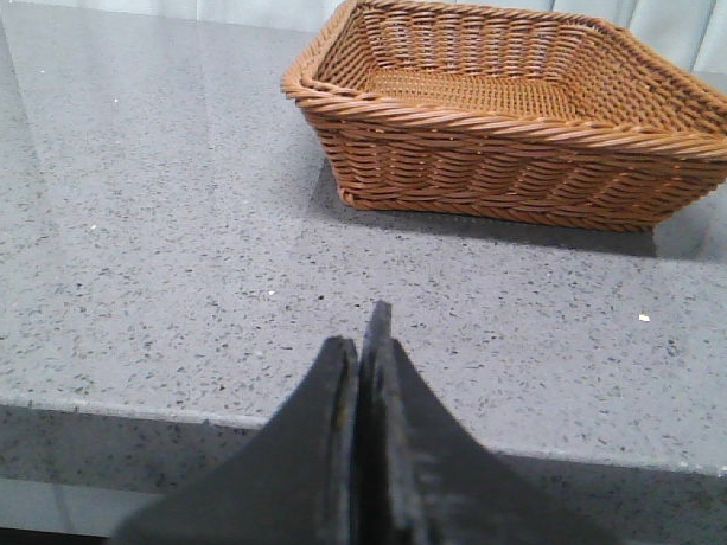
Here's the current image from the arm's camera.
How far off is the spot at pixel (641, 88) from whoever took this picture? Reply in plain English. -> The camera sees the spot at pixel (641, 88) at a depth of 40.0 centimetres.
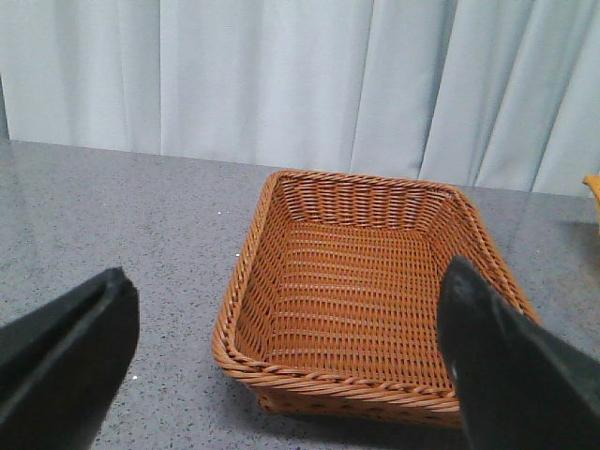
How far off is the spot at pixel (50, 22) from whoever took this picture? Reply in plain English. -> The camera sees the spot at pixel (50, 22) at a depth of 67.7 centimetres.
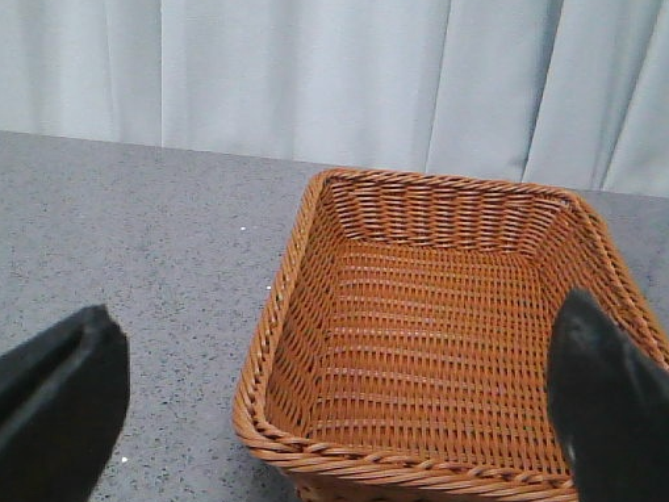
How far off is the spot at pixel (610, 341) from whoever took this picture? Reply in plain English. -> The camera sees the spot at pixel (610, 341) at a depth of 8.9 centimetres.
